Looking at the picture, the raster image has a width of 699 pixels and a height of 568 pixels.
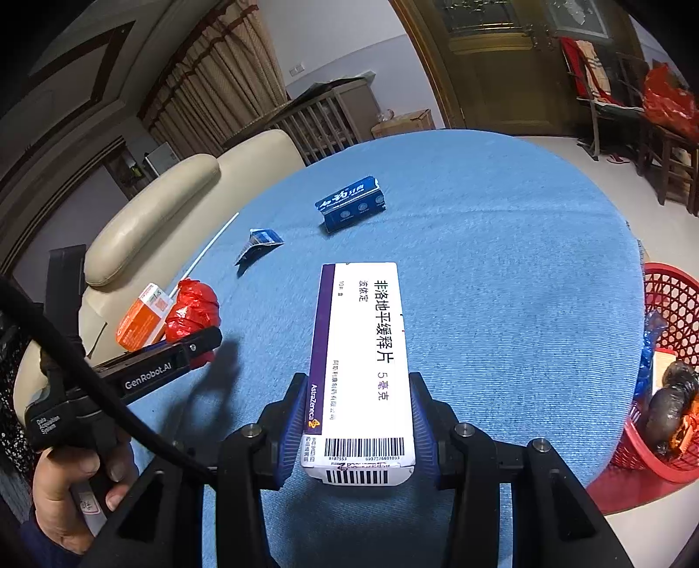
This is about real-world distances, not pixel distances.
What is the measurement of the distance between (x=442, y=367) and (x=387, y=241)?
0.540 ft

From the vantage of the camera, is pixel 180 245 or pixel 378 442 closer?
pixel 378 442

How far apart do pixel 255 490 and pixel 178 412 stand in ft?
0.889

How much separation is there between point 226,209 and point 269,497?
2.608ft

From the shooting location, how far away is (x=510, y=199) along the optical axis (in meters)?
0.249

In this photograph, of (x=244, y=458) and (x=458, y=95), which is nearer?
(x=244, y=458)

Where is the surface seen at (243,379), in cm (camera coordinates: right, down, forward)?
(-10.6, 7.0, 23.8)

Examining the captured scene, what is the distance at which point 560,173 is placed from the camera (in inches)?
9.54

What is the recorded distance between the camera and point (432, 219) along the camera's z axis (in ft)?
0.919

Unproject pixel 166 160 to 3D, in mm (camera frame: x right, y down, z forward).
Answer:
(-2994, -2353, 3058)

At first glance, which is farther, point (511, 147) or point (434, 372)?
point (511, 147)

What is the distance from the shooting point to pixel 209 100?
231.1 centimetres

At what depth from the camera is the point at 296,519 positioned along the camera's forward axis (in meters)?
0.130

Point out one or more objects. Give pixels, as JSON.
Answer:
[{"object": "red mesh basket", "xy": [668, 297]}]

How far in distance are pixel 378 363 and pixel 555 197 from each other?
11.05 inches

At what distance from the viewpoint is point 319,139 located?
1891 millimetres

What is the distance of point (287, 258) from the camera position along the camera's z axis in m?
0.359

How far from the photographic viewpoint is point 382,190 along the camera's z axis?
15.03 inches
